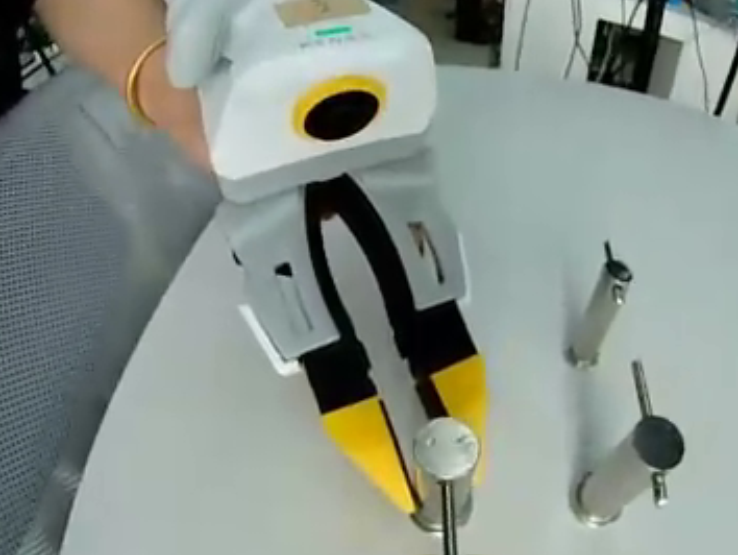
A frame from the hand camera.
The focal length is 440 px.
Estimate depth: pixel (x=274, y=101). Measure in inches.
4.3 in

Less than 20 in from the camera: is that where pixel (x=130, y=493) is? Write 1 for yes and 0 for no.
1

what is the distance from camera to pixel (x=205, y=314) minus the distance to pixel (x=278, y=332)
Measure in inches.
4.2 in

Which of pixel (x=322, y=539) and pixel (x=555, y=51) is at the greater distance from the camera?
Pixel (x=555, y=51)

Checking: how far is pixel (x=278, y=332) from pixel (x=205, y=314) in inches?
5.0 in

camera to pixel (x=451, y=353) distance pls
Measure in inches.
6.0 in

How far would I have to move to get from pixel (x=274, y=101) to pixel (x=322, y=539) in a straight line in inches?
6.3 in

